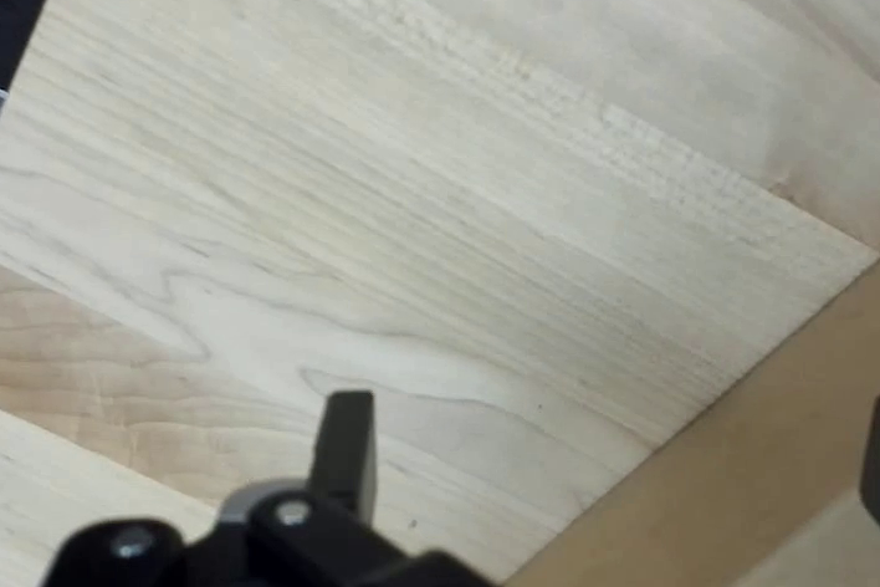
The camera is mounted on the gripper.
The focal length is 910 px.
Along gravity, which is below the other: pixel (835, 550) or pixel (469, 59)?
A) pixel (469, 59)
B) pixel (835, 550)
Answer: A
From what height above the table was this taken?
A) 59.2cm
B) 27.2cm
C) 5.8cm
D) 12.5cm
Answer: B
